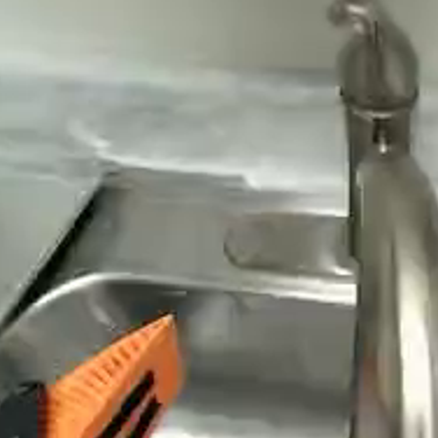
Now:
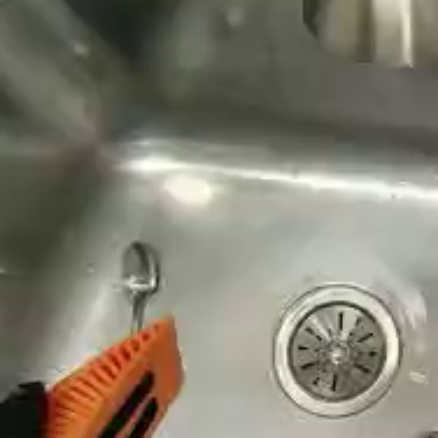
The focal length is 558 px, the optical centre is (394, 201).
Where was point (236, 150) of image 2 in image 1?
[251, 423]
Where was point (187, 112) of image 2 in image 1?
[208, 387]
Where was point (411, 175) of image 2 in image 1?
out of view
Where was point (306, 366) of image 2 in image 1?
out of view
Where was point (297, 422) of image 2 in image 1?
out of view
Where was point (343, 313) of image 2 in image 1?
out of view
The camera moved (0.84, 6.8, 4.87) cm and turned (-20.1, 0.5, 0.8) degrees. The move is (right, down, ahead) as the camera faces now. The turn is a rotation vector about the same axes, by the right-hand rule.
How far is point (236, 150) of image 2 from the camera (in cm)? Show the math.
Match in image 1: (251, 423)
Lens distortion: small
Without the rotation = (251, 423) rotated by (20.1, -0.5, -0.8) degrees = (258, 219)
Parallax in y = 219 - 150 = 69 px
Pixels from centre = 219 - 201 = 18 px
Depth = (focal length * move down - pixels from centre * move ahead) / parallax = (558 * 6.8 - 18 * 4.87) / 69 = (3794.4 - 87.66) / 69 = 3706.74 / 69 = 53.7 cm
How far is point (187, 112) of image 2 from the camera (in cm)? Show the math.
Match in image 1: (208, 387)
Lens distortion: small
Without the rotation = (208, 387) rotated by (20.1, -0.5, -0.8) degrees = (213, 187)
Parallax in y = 187 - 112 = 75 px
Pixels from centre = 187 - 201 = -14 px
Depth = (focal length * move down - pixels from centre * move ahead) / parallax = (558 * 6.8 - (-14) * 4.87) / 75 = (3794.4 - (-68.18)) / 75 = 3862.58 / 75 = 51.5 cm
